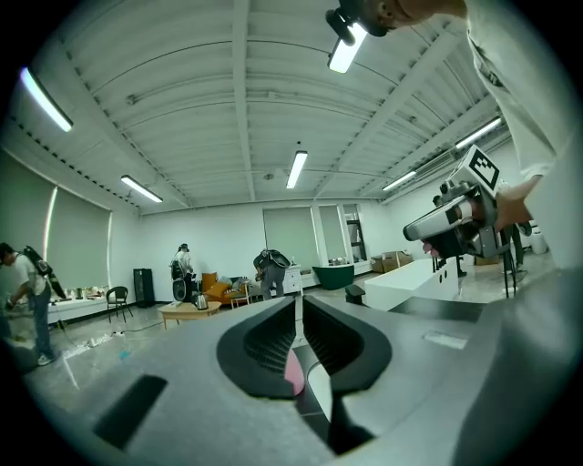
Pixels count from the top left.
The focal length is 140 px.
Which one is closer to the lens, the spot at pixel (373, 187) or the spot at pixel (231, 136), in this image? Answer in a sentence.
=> The spot at pixel (231, 136) is nearer.
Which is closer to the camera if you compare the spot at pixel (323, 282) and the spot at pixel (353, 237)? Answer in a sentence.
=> I'd say the spot at pixel (323, 282).
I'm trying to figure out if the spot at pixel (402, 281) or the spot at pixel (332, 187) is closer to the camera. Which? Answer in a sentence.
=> That's the spot at pixel (402, 281).
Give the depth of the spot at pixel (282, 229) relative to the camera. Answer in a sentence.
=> It's roughly 4.11 m from the lens.
